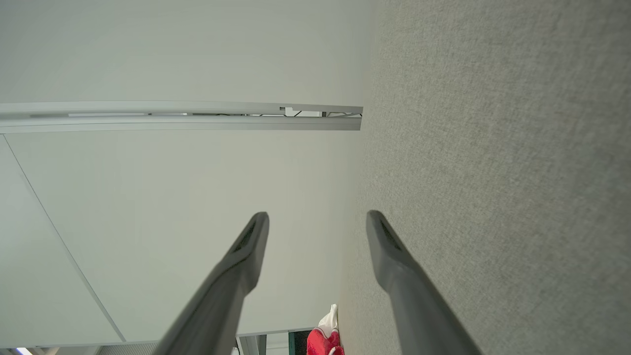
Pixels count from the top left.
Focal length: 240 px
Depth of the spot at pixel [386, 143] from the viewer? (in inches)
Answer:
Roughly 11.1 inches.
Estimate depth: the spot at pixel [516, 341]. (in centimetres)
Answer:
12.2 centimetres.
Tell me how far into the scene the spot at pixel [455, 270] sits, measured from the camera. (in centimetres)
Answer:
The spot at pixel [455, 270] sits about 16.6 centimetres away.
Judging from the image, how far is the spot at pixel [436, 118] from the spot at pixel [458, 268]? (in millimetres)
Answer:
Best guess: 113 millimetres.
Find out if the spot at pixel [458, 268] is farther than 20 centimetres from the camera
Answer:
no
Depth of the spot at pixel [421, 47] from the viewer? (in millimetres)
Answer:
Approximately 206 millimetres.
